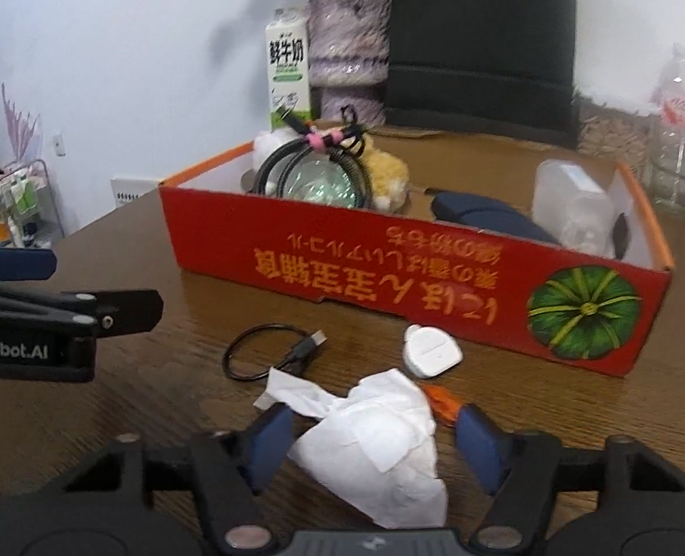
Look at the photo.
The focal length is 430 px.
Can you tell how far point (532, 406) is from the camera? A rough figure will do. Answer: 19 cm
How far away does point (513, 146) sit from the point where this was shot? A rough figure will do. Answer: 37 cm
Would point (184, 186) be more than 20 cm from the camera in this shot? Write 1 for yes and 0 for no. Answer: 1
